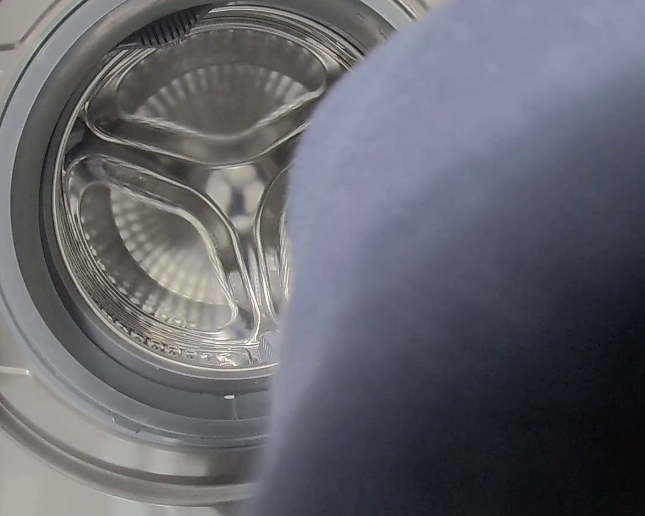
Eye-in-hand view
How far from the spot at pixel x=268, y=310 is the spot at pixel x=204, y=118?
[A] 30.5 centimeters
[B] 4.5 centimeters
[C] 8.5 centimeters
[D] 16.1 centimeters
[A]
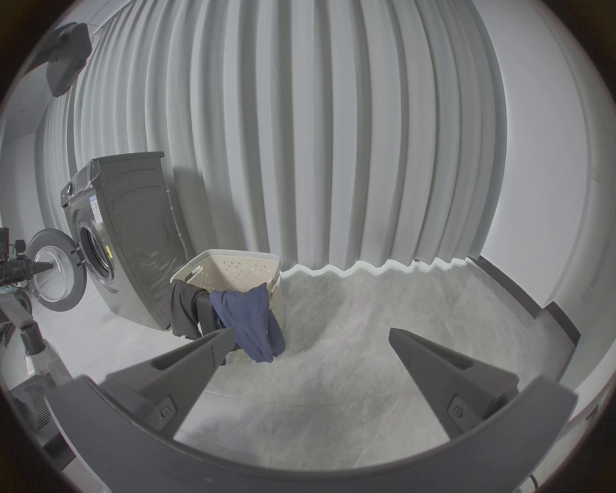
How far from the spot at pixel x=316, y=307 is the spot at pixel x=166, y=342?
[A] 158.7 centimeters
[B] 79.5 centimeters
[B]
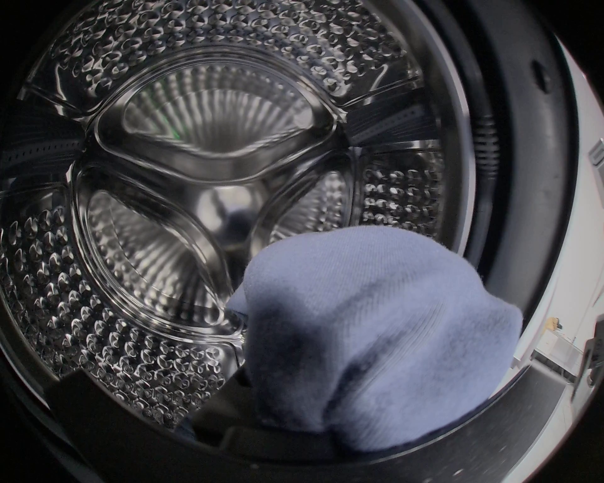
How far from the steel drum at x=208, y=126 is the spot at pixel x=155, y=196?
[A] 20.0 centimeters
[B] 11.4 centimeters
[B]
